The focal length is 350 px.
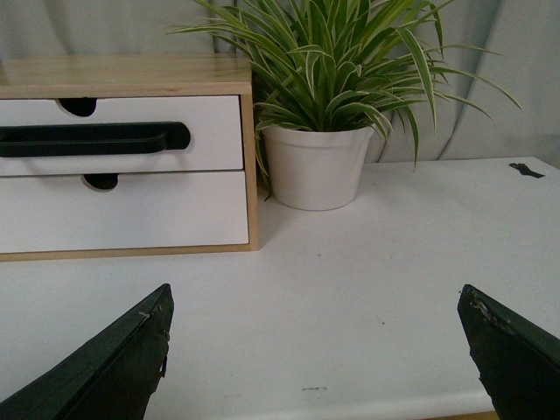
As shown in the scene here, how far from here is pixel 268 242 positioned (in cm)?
47.2

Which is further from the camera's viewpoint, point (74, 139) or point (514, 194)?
point (514, 194)

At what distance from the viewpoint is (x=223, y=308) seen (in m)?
0.370

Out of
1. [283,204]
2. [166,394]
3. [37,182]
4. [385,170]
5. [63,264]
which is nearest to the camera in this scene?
[166,394]

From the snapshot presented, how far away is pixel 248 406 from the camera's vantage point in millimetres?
278

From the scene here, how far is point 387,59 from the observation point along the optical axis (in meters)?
0.488

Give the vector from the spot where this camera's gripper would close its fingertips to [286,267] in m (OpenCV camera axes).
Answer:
(0.000, 0.043, 0.327)

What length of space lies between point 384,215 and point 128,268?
368 mm

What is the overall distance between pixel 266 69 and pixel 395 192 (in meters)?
0.296

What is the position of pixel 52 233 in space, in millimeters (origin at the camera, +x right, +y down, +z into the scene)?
(-278, 23, 420)

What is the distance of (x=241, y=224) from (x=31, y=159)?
0.236 metres

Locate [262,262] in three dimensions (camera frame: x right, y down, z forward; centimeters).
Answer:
(-2.3, 6.1, 43.4)

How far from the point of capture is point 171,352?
1.060 feet

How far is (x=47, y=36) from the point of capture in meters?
0.532

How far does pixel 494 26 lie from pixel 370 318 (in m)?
0.542

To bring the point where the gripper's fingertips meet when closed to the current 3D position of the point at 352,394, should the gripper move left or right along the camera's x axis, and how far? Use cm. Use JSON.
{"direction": "right", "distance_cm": 5.1}

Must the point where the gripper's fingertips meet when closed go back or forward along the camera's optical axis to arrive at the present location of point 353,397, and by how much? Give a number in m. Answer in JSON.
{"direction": "forward", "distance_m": 0.182}

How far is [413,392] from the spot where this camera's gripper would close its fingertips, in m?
0.246

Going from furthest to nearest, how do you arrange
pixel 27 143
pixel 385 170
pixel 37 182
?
pixel 385 170 > pixel 37 182 > pixel 27 143

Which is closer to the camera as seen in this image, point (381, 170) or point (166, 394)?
point (166, 394)

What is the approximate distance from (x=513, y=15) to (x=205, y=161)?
0.568 m

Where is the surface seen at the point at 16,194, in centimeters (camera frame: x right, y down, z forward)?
(-29.8, -2.2, 38.9)

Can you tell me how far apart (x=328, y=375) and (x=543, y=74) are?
67.6cm

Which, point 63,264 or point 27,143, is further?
point 63,264

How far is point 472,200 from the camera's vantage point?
1.878ft

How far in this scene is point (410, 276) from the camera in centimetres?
41.3

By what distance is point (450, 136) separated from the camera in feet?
2.238
